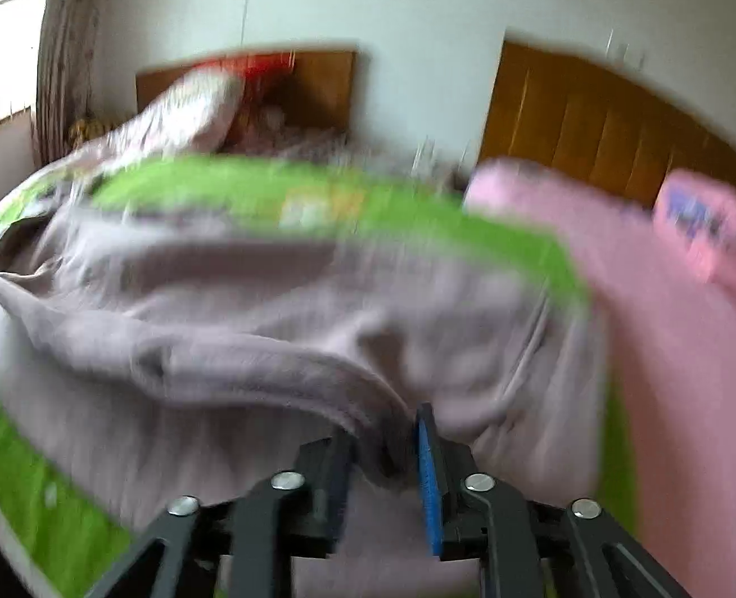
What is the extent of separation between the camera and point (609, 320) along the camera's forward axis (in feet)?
1.48

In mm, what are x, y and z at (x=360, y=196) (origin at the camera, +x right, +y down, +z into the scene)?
(-11, -134, 444)

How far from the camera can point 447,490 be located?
0.07 m

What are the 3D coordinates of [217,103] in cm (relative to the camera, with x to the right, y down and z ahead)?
(-59.1, -77.5, 111.6)

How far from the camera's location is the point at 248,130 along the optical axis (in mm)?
1290

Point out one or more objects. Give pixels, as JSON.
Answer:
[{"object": "pants", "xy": [255, 320]}]

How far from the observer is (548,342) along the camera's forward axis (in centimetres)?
18.6

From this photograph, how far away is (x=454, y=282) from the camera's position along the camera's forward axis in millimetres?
211

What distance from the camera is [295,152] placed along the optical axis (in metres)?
1.25

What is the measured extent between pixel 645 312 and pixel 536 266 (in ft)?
1.17

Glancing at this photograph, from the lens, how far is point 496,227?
1.382 feet

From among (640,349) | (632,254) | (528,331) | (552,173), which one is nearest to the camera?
(528,331)

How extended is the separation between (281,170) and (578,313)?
462 mm

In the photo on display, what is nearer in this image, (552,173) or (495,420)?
(495,420)

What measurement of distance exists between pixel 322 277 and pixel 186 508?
0.17 meters

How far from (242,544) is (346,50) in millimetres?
1702

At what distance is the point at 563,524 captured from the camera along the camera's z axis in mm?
57
